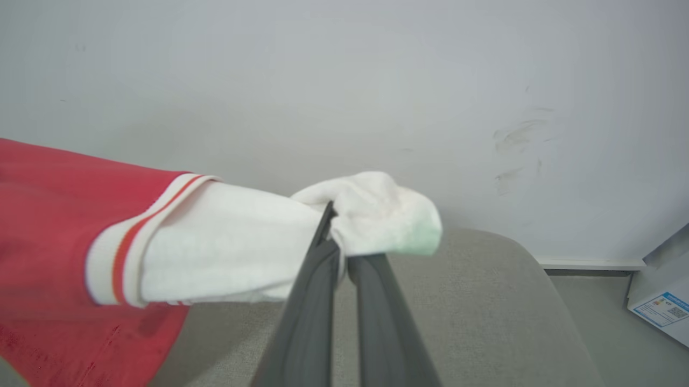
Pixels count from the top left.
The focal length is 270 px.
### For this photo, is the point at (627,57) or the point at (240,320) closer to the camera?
The point at (240,320).

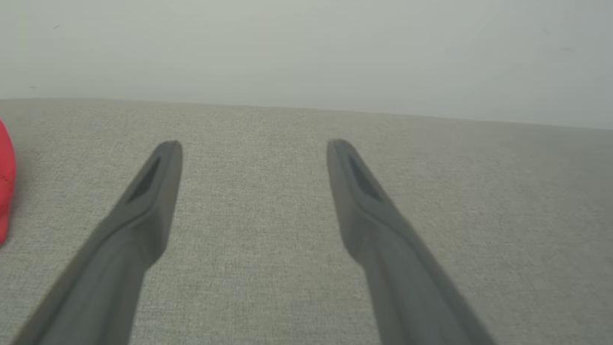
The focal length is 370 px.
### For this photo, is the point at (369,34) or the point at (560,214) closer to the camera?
The point at (560,214).

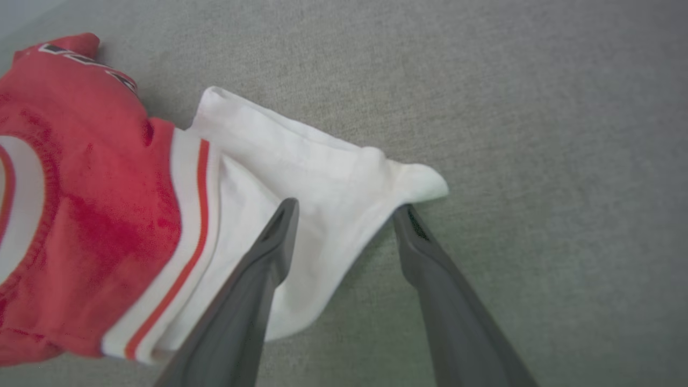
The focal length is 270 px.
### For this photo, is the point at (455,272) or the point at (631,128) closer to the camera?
The point at (455,272).

